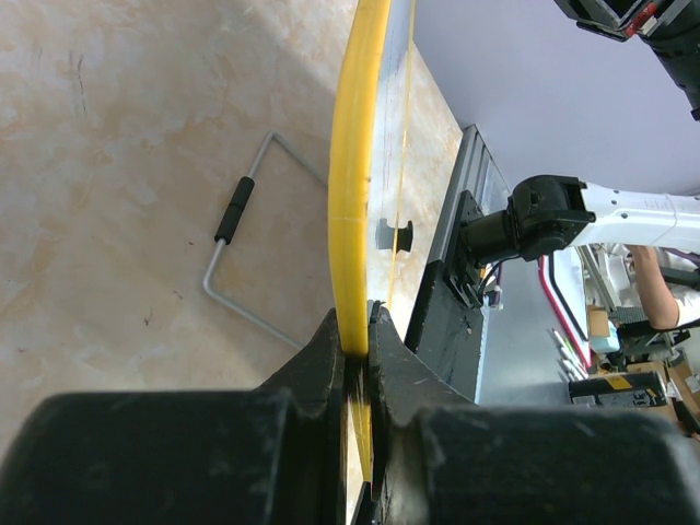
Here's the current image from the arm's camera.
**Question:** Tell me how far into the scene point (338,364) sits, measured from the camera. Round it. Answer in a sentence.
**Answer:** The range from the camera to point (338,364) is 9 centimeters.

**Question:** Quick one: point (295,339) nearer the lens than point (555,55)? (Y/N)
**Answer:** Y.

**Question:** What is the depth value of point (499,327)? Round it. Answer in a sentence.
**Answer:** The range from the camera to point (499,327) is 61 centimeters.

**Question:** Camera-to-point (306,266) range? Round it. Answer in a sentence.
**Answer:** The depth at point (306,266) is 32 centimeters.

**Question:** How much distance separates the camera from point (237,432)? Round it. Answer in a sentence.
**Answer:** Relative to the camera, point (237,432) sits at a depth of 3 centimeters.

